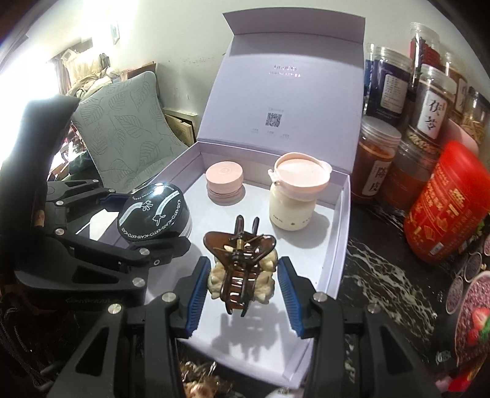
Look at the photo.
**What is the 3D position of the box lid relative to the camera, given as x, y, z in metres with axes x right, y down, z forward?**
(0.058, -0.164, 0.211)

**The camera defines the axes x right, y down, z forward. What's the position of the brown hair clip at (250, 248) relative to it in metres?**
(0.005, 0.022, 0.114)

